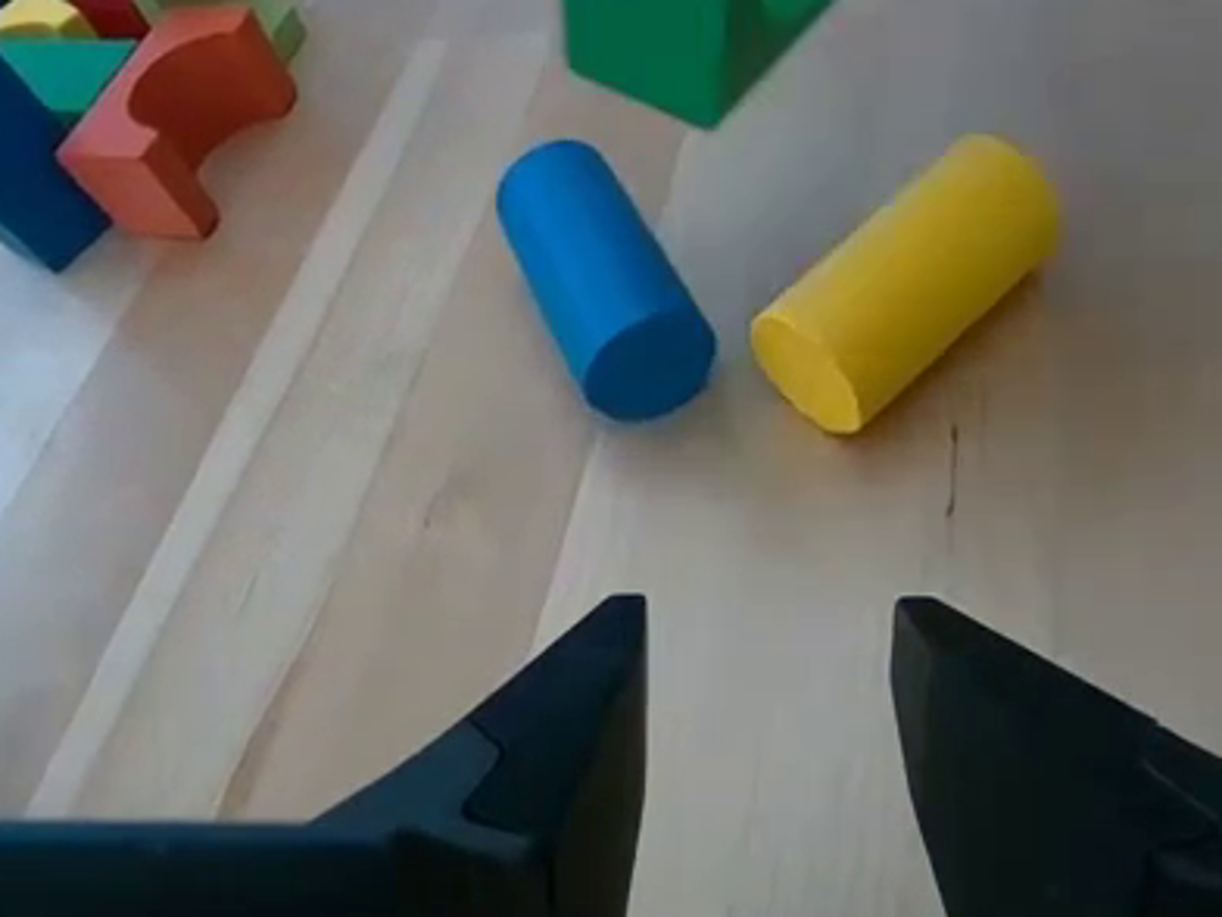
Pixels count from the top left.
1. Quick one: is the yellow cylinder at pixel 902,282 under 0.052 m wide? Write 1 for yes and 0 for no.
1
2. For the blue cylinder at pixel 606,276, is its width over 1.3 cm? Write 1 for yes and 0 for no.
1
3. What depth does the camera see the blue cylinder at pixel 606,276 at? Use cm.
Its depth is about 20.2 cm.
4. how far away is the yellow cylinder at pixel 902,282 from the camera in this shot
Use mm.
188 mm or so.
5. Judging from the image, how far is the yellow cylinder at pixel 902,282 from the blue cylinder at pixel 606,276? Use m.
Around 0.058 m, point to point.
